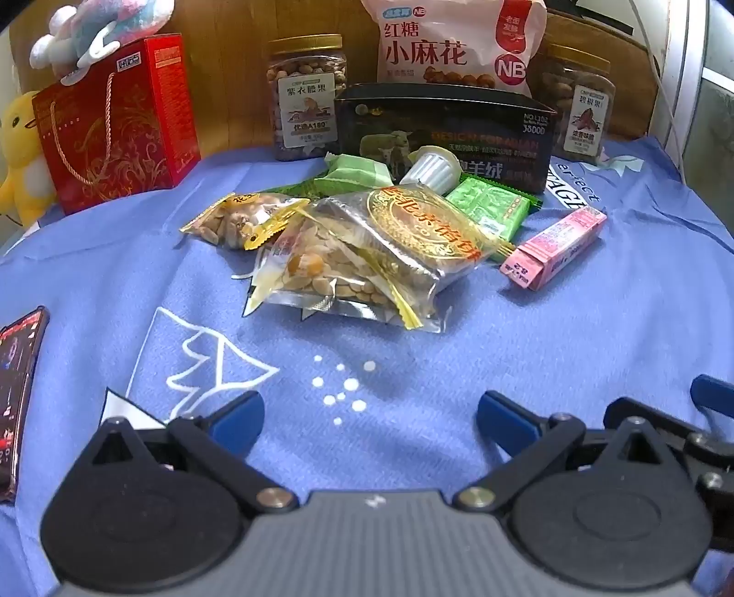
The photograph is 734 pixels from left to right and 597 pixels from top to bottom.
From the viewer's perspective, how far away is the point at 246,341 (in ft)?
0.557

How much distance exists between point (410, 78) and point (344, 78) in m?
0.080

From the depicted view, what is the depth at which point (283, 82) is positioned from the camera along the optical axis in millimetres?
298

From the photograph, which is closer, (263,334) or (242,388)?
(242,388)

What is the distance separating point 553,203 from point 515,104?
14.3cm

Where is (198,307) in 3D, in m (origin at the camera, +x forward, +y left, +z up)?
(0.185, 0.105, 0.005)

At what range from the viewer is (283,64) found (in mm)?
289

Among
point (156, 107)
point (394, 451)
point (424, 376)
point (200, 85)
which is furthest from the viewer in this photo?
point (200, 85)

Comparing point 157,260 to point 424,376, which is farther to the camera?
point 157,260

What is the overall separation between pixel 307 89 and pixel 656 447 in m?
0.403

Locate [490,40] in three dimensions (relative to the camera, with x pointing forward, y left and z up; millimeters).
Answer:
(292, -138, 330)

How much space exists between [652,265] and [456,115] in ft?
0.682

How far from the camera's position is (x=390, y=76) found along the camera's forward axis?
13.41 inches

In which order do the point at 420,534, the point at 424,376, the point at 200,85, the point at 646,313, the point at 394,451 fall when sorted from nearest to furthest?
the point at 420,534
the point at 394,451
the point at 424,376
the point at 646,313
the point at 200,85

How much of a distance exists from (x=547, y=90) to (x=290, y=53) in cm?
32.6

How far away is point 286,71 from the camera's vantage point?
29.5cm

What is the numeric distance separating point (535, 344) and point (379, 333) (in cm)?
8.4

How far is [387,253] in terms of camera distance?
15.6 cm

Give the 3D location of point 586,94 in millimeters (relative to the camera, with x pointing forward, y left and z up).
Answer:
(305, -269, 282)

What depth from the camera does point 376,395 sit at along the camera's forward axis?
149mm

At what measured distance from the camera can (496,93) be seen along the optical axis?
0.321 meters

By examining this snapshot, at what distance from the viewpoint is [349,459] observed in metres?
0.131
